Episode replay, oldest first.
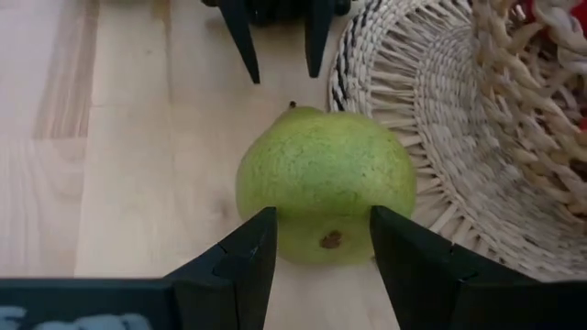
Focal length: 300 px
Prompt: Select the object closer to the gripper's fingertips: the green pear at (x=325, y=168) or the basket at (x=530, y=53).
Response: The green pear.

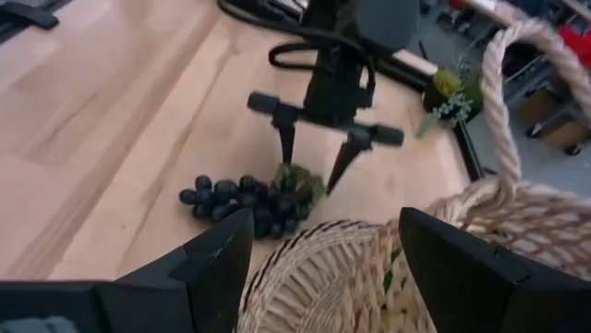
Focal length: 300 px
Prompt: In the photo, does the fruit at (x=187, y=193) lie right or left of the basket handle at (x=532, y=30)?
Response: Left.

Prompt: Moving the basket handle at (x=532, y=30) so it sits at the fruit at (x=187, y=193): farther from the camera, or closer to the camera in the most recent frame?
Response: Farther.

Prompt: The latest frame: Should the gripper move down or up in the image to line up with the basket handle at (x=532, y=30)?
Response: Up.

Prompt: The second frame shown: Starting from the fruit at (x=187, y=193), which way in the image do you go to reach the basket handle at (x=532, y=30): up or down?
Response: Up.

